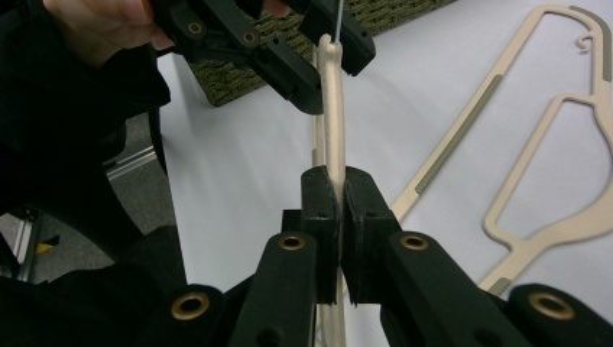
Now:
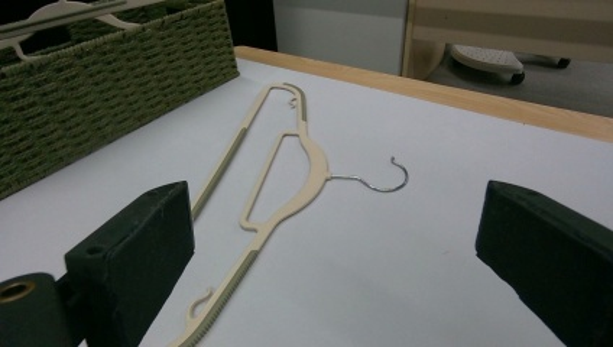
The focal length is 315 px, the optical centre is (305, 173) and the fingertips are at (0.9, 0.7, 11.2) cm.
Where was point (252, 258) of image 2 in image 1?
[502, 289]
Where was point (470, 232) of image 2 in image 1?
out of view
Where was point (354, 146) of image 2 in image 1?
out of view
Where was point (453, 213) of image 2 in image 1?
out of view
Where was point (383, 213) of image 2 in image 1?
out of view
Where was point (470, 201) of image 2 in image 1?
out of view
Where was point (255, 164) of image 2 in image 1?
[511, 136]
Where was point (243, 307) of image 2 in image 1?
out of view
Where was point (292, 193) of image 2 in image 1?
[572, 206]
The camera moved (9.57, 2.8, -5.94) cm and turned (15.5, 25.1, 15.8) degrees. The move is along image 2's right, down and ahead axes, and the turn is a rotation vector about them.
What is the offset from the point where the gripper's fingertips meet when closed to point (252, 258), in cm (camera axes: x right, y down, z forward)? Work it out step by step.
Same point in image 1: (502, 289)
Lens distortion: small
With the camera's turn undone = (502, 289) rotated by (-15.5, -25.1, -15.8) degrees = (388, 327)
Disparity in x = 388 - 252 = 136 px
Pixels from centre = 388 - 305 = 83 px
Depth = (focal length · move right - pixels from centre · move ahead) / disparity = (315 · 9.57 - 83 · (-5.94)) / 136 = (3014.55 - (-493.02)) / 136 = 3507.57 / 136 = 25.8 cm
Right of the camera = (x - centre x) · depth / focal length = (252 - 305) · 25.8 / 315 = -4.3 cm
Down from the camera = (y - centre y) · depth / focal length = (258 - 173) · 25.8 / 315 = 7.0 cm
From the fingertips = (right, down, depth) - fingertips = (-4.3, 7.0, 25.8) - (0.9, 0.7, 11.2) = (-5.2, 6.3, 14.6) cm
Between the fingers? no
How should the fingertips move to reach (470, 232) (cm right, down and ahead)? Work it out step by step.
Same point in image 1: out of view, so can't triangulate
Depth by eye ≈ 25.9 cm
Right of the camera = (x - centre x) · depth / focal length = (470 - 305) · 25.9 / 315 = 13.6 cm
Down from the camera = (y - centre y) · depth / focal length = (232 - 173) · 25.9 / 315 = 4.9 cm
From the fingertips = (right, down, depth) - fingertips = (13.6, 4.9, 25.9) - (0.9, 0.7, 11.2) = (12.7, 4.2, 14.7) cm
Between the fingers? no
